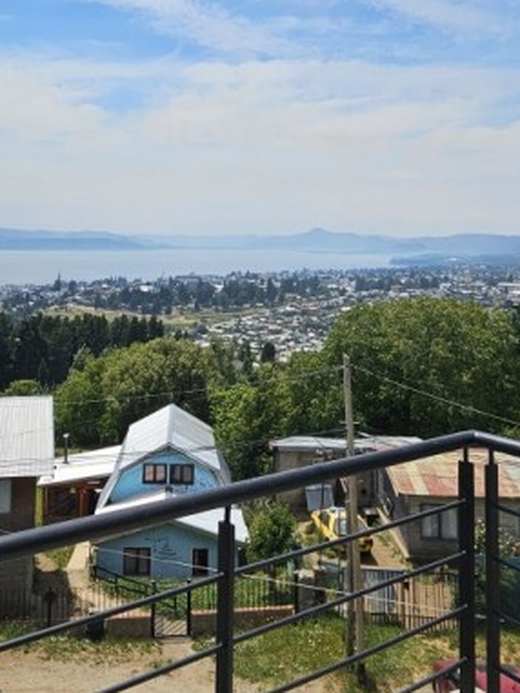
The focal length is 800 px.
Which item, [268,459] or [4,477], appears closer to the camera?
[4,477]

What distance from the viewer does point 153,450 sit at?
24549 mm

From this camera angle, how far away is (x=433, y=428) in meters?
33.5

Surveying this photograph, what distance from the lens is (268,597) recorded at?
18062 millimetres

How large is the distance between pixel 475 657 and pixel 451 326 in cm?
3225

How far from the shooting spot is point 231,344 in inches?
2129

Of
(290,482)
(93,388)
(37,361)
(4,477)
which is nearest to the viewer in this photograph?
(290,482)

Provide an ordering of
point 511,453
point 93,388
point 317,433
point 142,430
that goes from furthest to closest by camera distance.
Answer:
point 93,388, point 317,433, point 142,430, point 511,453

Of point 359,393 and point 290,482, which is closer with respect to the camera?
point 290,482

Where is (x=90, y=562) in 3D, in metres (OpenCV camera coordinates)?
(-4.28, 5.16, 20.81)

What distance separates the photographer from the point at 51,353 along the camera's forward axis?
64519 mm

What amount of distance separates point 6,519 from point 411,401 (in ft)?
62.5

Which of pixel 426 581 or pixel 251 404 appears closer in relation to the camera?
pixel 426 581

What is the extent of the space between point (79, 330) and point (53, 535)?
69279 millimetres

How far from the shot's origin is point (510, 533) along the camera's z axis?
1856cm

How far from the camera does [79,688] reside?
1308cm

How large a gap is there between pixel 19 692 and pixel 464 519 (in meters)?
11.9

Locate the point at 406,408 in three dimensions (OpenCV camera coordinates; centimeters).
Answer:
(575, 220, 3391)

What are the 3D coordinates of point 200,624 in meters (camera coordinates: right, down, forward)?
(-1.23, 5.21, 16.78)

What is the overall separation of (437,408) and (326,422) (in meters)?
4.40

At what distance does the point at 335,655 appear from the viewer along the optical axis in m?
15.4

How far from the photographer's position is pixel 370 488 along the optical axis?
96.0 ft

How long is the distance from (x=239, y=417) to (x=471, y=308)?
10987 millimetres
